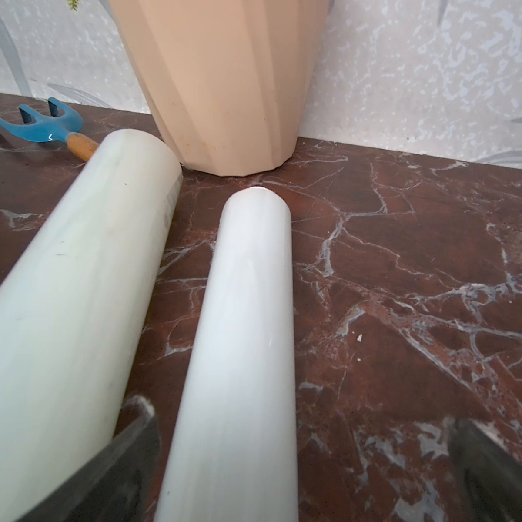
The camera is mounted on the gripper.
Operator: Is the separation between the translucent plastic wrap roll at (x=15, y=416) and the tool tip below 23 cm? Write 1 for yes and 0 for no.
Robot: 1
